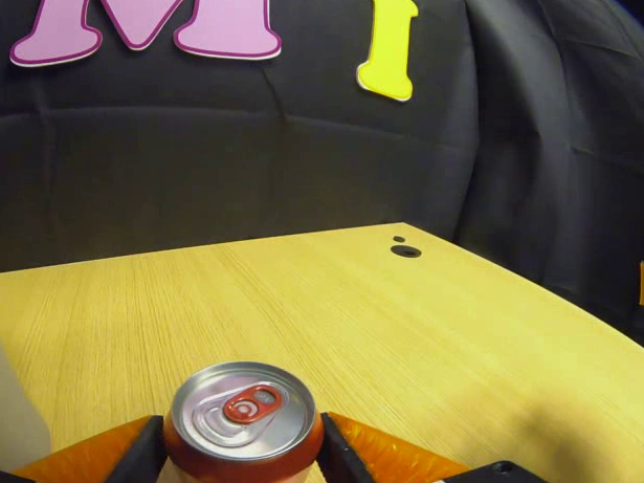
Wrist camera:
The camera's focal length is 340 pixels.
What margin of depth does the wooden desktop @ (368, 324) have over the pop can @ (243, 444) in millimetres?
about 281 mm
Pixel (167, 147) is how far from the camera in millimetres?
about 403 mm
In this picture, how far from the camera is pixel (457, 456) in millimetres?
about 204 mm
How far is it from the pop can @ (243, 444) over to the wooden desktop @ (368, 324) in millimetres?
about 294 mm
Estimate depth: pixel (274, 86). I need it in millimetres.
about 443 mm
